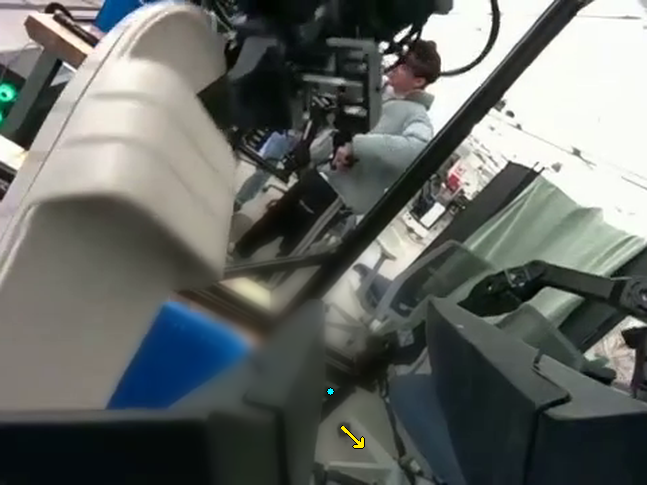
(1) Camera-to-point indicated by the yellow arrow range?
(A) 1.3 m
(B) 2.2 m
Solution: (B)
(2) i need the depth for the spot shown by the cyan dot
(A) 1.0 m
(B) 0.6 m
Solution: (A)
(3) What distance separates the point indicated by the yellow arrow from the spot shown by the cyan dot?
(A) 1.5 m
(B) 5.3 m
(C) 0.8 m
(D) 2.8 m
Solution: (A)
